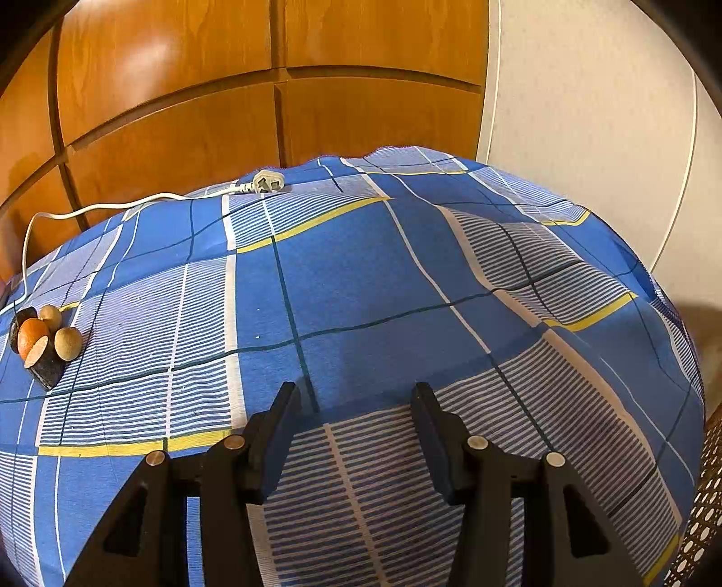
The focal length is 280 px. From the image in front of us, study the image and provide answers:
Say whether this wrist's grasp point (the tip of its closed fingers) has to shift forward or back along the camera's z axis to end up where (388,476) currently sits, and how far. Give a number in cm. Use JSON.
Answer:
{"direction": "back", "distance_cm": 3.4}

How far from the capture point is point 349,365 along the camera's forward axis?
135 millimetres

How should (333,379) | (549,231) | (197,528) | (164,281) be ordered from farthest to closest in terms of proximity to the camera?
(549,231) > (164,281) > (333,379) > (197,528)

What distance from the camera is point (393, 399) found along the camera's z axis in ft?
0.400

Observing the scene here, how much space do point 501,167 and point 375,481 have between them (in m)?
0.574

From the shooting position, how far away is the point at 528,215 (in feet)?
0.939

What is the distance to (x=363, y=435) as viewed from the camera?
109 millimetres

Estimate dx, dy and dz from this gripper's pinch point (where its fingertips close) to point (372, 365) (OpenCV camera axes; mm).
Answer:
(8, -11, 7)

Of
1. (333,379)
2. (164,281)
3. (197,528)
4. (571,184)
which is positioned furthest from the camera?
(571,184)

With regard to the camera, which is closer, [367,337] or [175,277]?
[367,337]

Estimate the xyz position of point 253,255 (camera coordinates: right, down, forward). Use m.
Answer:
(-0.079, -0.046, 0.205)

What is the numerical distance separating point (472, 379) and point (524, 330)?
5.1 cm

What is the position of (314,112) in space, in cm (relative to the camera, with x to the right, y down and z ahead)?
(-6.1, -30.9, 34.1)

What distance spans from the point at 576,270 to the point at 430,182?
225mm

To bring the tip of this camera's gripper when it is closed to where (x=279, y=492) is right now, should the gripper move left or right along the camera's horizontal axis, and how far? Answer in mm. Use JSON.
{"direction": "left", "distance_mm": 30}

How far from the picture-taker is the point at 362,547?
0.073 metres

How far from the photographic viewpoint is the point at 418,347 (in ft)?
0.472

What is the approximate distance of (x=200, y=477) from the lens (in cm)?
6.2

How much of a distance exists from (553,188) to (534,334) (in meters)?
0.389

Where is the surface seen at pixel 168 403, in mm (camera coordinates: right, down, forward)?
(-96, 46, 115)

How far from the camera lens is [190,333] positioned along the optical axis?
0.150 metres

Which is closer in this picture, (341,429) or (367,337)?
(341,429)

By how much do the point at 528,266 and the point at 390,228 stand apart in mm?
111

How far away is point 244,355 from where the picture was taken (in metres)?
0.139

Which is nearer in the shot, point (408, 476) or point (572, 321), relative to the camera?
point (408, 476)

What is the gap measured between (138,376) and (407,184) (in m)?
0.334

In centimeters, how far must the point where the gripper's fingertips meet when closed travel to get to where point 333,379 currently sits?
1.3
